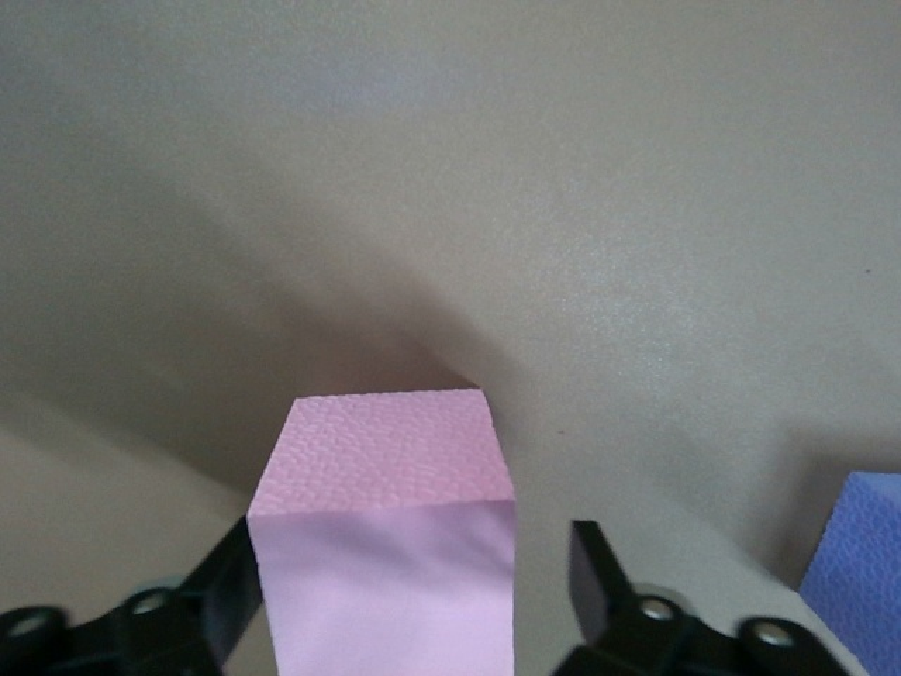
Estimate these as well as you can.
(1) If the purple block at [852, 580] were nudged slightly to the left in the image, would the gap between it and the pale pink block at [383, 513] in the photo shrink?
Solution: Yes.
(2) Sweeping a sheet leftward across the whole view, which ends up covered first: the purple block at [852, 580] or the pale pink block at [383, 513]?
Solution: The purple block.
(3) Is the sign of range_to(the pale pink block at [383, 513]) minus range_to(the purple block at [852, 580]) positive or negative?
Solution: Negative.
